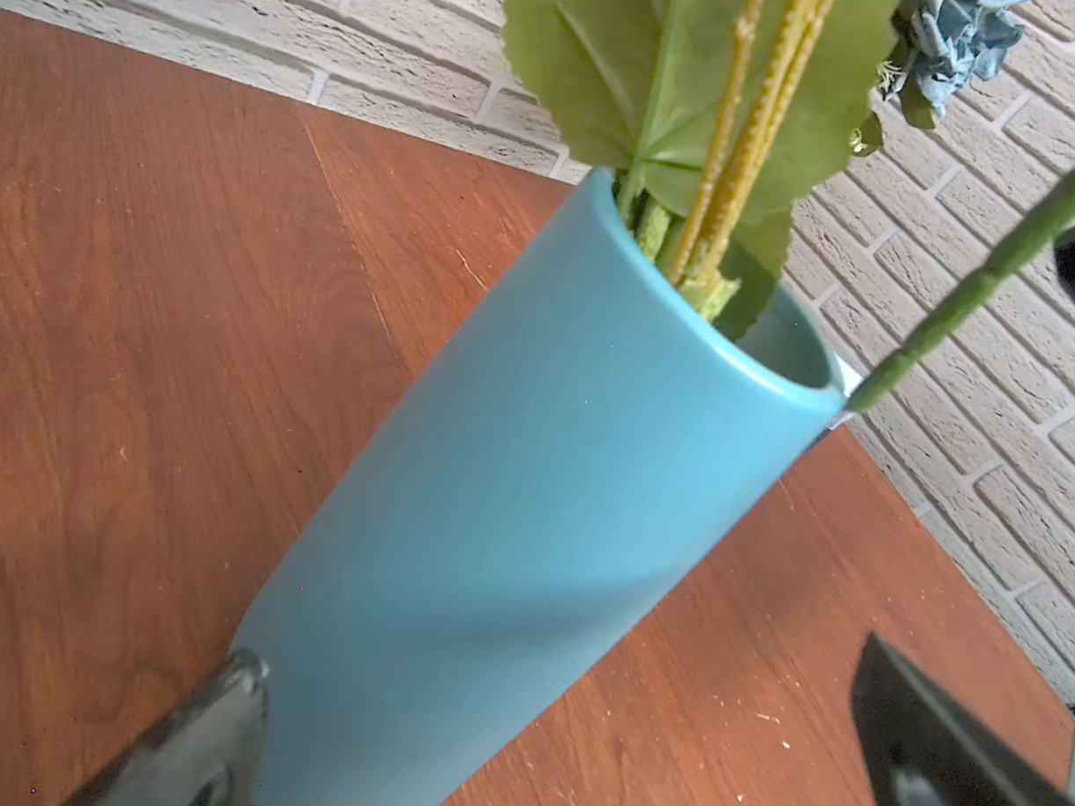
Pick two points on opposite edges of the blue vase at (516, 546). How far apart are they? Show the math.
Real span: about 7.7 cm
Edge pixels: (377, 431), (623, 635)
Span in the image = sqrt((623 - 377)^2 + (635 - 431)^2) = 320 px
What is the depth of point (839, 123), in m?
0.106
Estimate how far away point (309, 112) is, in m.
0.496
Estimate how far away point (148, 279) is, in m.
0.304
